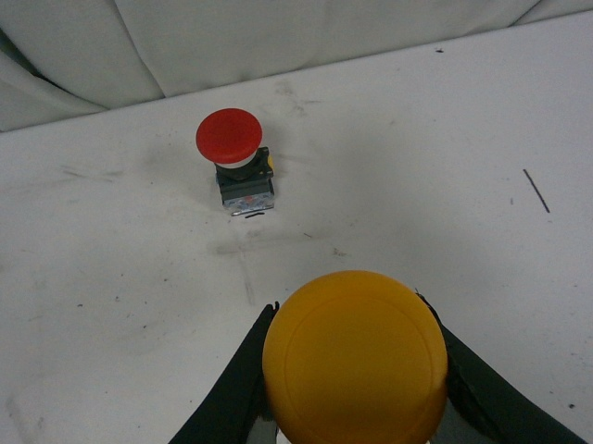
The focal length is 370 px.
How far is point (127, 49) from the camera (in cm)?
26.4
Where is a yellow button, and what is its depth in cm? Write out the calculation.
Position in the image: (355, 353)
Opposite edges: (263, 357), (446, 357)
Size in pixels = 446 − 263 = 183 px
True size ≈ 3.7 cm
Distance = focal length × true size / size in pixels = 370 × 3.7 / 183 = 7.5 cm
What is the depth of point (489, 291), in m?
0.243
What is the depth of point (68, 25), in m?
0.233
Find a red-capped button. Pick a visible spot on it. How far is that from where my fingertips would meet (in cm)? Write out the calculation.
Where the fingertips would meet: pixel (325, 309), depth ≈ 10.0 cm
Red-capped button: pixel (229, 134), depth ≈ 21.4 cm
Ahead = object depth − fingertip depth = 21.4 − 10.0 = 11.4 cm
Right of the fingertips ≈ -4.7 cm
Down from the fingertips ≈ -7.6 cm
Straight-line distance = √(ahead² + right² + down²) = √(11.4² + (-4.7)² + (-7.6)²) = 14.5 cm
